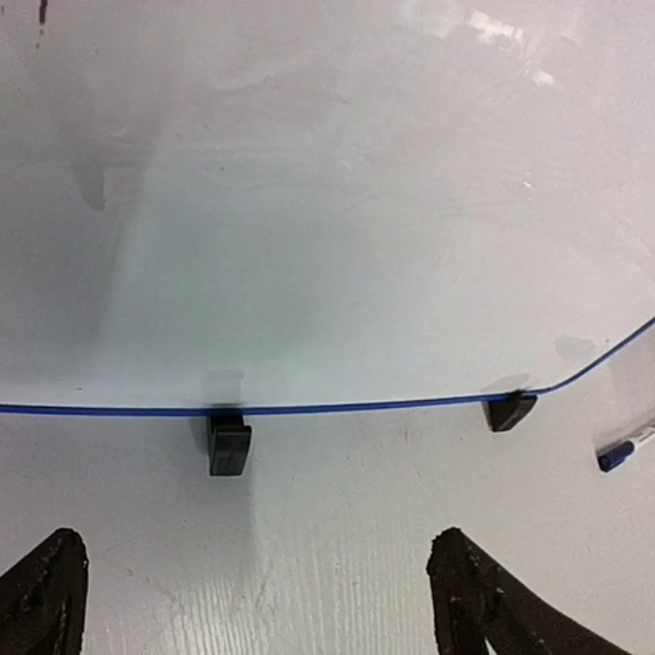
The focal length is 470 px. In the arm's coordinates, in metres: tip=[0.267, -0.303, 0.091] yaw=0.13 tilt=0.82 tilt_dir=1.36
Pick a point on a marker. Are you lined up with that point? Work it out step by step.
Marker: pixel (621, 450)
Where the gripper would land if it went straight down: (187, 513)
Error right in the image ≈ 0.297 m
Error up in the image ≈ 0.009 m
Image right, in the arm's axes = (cos(yaw), sin(yaw)) = (cos(0.13), sin(0.13)) = (0.992, 0.130)
Image up, in the arm's axes = (-sin(yaw), cos(yaw)) = (-0.130, 0.992)
Move = error right × image right + error up × image up = 0.297 × (0.992, 0.130) + 0.009 × (-0.130, 0.992) = (0.293, 0.048) m
Goal = tip + move = (0.267, -0.303) + (0.293, 0.048) = (0.560, -0.255) m
Length of the move = √(0.293² + 0.048²) = 0.297 m
Lined up (within 0.02 m)? 0.297 ≥ 0.02, so no
